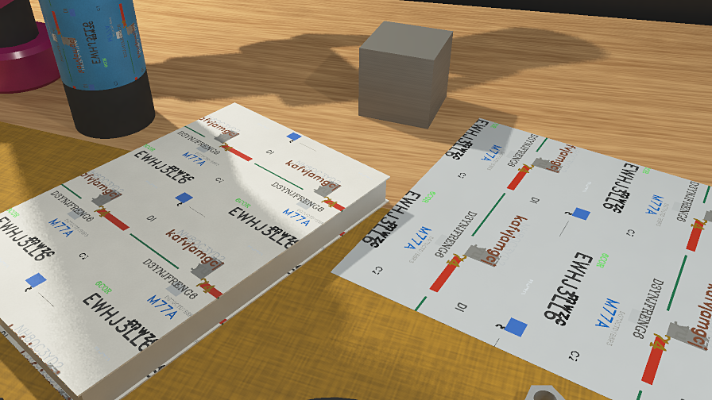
camera range to point (249, 266): 34.2cm
the block at (404, 73) distance to camera: 47.7cm
point (496, 363) z-depth: 31.7cm
range to point (439, 150): 47.3cm
distance camera to point (57, 85): 54.9cm
point (706, 355) distance from viewpoint: 32.2cm
